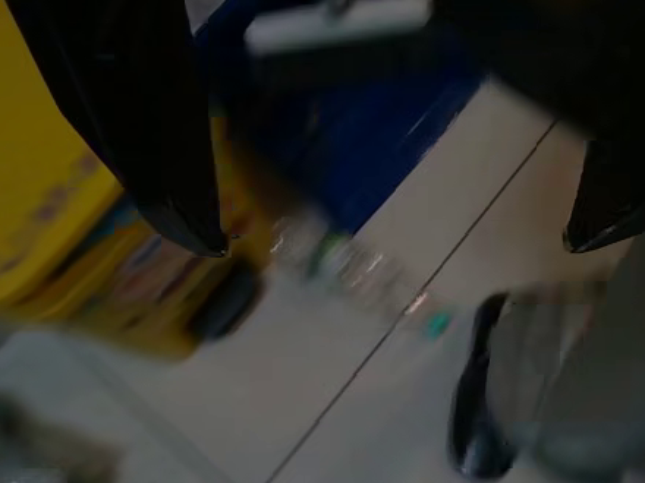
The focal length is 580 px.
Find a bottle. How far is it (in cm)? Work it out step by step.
Location: (321, 253)
Edge pixels: (276, 226), (446, 327)
Apparent span = √((446 − 276)² + (327 − 226)²) = 198 px
Physical span ≈ 21.7 cm
Depth = focal length × physical span ÷ apparent span = 580 × 21.7 ÷ 198 = 63.6 cm
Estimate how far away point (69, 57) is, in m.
0.07
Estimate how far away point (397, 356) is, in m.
0.62
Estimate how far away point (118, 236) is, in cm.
40.7
